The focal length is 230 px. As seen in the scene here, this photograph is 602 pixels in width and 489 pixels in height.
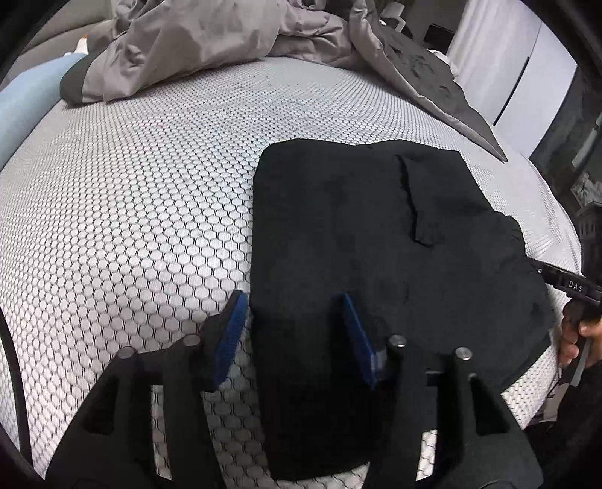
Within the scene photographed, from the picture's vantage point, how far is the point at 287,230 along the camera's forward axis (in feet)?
0.519

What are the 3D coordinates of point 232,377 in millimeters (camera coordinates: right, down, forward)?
(-38, 83, 117)

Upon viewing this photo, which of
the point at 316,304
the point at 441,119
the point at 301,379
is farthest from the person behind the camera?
the point at 441,119

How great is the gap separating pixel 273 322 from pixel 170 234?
4.27 inches

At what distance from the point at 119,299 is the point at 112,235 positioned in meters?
0.061

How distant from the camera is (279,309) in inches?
5.02

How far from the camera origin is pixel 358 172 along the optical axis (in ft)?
0.635

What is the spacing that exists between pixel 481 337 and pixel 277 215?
0.190 m

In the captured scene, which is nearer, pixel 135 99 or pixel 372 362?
pixel 372 362

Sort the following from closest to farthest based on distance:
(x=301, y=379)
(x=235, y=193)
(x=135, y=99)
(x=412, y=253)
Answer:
(x=301, y=379) → (x=412, y=253) → (x=235, y=193) → (x=135, y=99)

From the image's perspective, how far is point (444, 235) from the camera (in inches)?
7.09

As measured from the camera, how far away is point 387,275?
14.7 centimetres

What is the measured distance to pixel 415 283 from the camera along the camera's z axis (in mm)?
149

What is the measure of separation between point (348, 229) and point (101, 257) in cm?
19.8

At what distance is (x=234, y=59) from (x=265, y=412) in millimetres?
566

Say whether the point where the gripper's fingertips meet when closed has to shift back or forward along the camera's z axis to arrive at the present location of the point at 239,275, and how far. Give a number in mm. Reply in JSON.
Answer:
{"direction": "forward", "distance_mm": 28}

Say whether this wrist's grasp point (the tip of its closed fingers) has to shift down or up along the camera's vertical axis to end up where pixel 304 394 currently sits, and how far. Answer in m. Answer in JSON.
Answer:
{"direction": "down", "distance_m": 0.046}

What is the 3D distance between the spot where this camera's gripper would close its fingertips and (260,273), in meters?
0.027

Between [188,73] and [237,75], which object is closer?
[188,73]

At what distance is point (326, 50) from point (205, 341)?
77.1 centimetres

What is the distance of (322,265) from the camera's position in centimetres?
14.4

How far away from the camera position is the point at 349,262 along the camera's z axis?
0.484 feet

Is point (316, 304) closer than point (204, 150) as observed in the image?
Yes

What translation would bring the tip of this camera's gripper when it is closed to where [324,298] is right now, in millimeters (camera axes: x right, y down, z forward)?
(18, 1, 1)

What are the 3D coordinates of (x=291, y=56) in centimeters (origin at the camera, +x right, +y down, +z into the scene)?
(-1.2, -55.0, 54.6)

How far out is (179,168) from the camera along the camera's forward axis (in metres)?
0.208

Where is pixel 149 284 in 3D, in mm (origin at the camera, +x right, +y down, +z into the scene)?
(-104, 34, 139)
